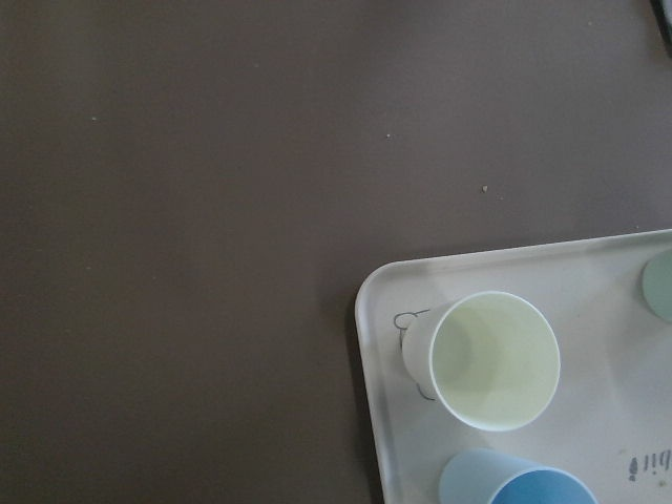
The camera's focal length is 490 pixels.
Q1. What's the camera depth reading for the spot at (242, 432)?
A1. 32.0 cm

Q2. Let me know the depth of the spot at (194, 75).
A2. 34.3 cm

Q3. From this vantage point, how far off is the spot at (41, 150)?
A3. 32.0 cm

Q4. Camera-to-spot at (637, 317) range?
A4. 37.8 cm

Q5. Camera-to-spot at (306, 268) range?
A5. 34.0 cm

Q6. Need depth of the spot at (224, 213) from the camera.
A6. 33.5 cm

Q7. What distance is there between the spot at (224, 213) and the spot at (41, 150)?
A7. 12.4 cm

